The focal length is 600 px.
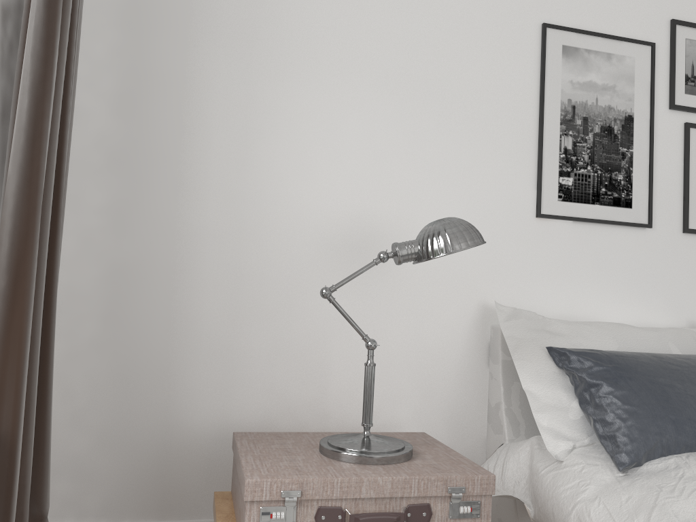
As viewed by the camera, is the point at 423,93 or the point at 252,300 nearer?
the point at 252,300

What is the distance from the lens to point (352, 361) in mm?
2229

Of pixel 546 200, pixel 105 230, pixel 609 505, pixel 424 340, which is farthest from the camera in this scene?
pixel 546 200

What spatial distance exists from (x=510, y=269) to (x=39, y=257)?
1.69 meters

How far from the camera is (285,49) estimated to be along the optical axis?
2233 millimetres

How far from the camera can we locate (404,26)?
7.72 ft

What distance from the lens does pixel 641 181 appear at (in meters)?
2.57

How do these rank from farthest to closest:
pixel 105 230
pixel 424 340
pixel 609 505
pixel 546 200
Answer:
pixel 546 200 → pixel 424 340 → pixel 105 230 → pixel 609 505

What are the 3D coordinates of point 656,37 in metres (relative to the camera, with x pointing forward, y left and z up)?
(2.64, -1.35, 0.98)

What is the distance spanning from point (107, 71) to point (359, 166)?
0.94m

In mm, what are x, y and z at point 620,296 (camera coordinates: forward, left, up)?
(2521, -1141, -146)

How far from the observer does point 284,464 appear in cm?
156

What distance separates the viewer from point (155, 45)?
2121 mm

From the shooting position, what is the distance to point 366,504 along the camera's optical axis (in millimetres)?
1487

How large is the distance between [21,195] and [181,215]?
2.51ft

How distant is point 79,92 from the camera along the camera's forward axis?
6.73ft

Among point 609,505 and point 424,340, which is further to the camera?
point 424,340

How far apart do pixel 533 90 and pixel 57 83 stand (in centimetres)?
180

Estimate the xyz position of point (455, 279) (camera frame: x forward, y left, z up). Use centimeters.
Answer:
(235, -42, -7)

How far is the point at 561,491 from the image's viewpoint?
174cm

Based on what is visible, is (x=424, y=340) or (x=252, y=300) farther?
(x=424, y=340)

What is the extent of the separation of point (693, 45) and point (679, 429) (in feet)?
5.92

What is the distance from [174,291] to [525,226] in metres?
1.38
